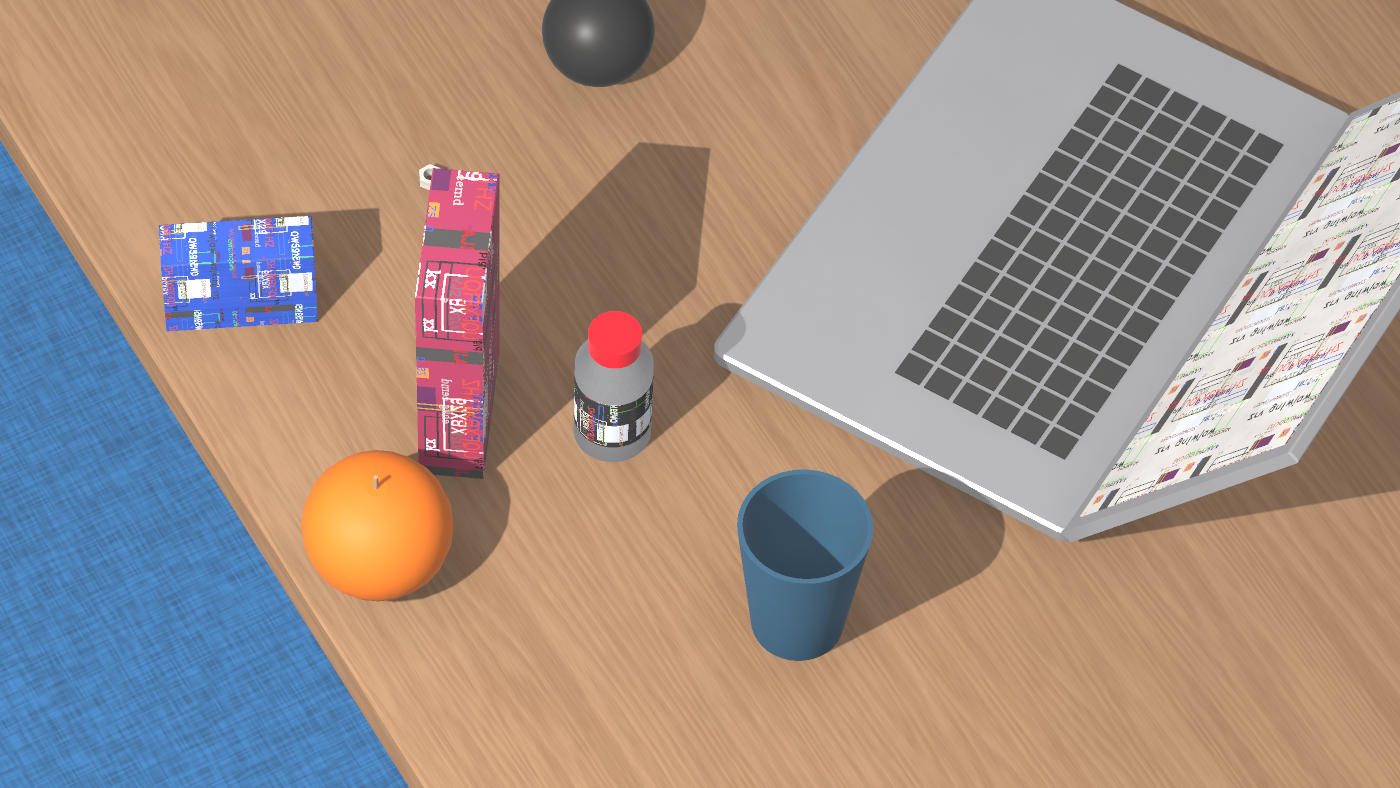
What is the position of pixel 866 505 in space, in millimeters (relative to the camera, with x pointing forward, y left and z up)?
(3083, -90, -61)

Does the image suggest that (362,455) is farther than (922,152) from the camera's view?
No

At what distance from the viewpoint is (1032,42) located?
132.81 inches

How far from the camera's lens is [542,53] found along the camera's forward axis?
3373 millimetres

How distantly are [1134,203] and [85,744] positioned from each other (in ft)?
3.75

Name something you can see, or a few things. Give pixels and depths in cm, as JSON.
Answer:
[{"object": "cup", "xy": [802, 559], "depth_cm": 314.8}]

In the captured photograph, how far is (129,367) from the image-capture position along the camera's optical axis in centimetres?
432.0

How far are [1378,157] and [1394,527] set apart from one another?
21.6 centimetres

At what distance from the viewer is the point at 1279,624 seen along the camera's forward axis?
316.2 cm

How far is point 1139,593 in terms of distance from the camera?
317.1 centimetres

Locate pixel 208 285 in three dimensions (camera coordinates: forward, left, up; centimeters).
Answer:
(321.8, 27.8, 6.1)

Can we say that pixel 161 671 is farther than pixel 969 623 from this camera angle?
Yes

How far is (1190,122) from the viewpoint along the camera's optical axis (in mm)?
3342

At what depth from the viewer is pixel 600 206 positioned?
3311 mm

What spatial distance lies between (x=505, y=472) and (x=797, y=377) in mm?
176

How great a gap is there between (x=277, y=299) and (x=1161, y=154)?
0.53 metres

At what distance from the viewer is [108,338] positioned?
433.4 cm

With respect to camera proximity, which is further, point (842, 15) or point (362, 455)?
point (842, 15)
